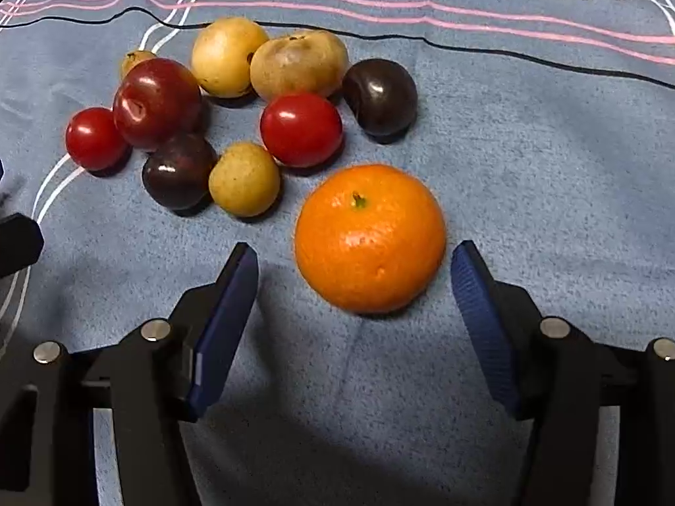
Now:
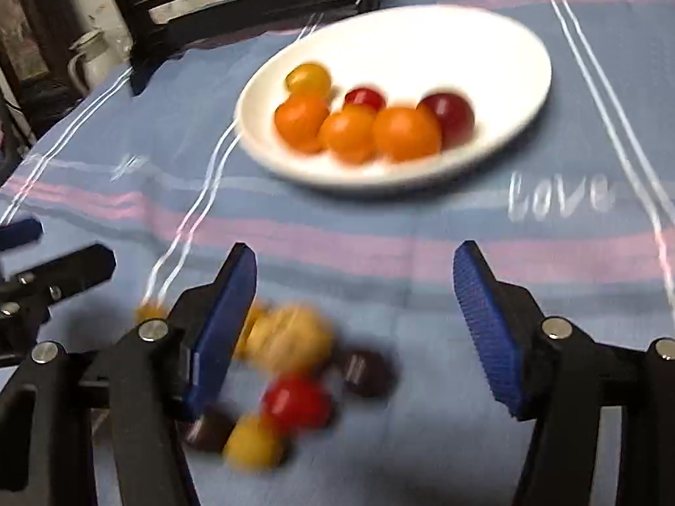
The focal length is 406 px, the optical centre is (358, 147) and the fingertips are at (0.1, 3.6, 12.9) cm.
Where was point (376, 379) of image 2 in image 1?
[395, 102]
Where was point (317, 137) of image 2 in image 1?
out of view
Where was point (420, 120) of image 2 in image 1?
out of view
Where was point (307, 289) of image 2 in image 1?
[319, 29]
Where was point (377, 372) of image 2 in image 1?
[396, 95]
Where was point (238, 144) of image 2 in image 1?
out of view
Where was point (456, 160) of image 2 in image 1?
out of view
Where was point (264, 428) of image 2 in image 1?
[257, 156]
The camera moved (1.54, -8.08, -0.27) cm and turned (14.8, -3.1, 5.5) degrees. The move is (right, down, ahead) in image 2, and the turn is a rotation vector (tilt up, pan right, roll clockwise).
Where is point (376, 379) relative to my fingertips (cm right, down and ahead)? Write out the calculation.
Match in image 1: (395, 102)
Lens distortion: too large to triangulate
Depth ≈ 15.0 cm
Right of the camera ≈ 0.8 cm
Down from the camera ≈ 9.8 cm
From the fingertips = (right, down, depth) − fingertips = (0.8, 9.8, 15.0) − (0.1, 3.6, 12.9) = (0.7, 6.2, 2.1) cm
Between the fingers? no
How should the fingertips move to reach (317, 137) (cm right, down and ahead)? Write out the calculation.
Match in image 1: out of view, so can't triangulate
Depth ≈ 27.7 cm
Right of the camera = (x − centre x) × depth ÷ focal length = (317 − 358) × 27.7 ÷ 406 = -2.8 cm
Down from the camera = (y − centre y) × depth ÷ focal length = (137 − 147) × 27.7 ÷ 406 = -0.7 cm
From the fingertips = (right, down, depth) − fingertips = (-2.8, -0.7, 27.7) − (0.1, 3.6, 12.9) = (-2.9, -4.3, 14.8) cm
Between the fingers? no
